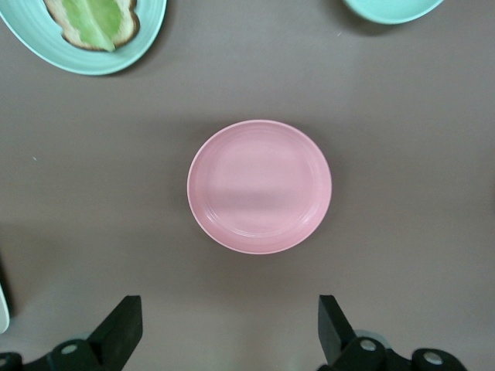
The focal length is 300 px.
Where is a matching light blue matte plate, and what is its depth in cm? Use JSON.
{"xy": [387, 11], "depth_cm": 33.7}
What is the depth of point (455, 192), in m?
0.437
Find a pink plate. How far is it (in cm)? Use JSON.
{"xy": [260, 181], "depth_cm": 43.1}
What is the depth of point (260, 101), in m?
0.395
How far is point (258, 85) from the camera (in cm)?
38.8
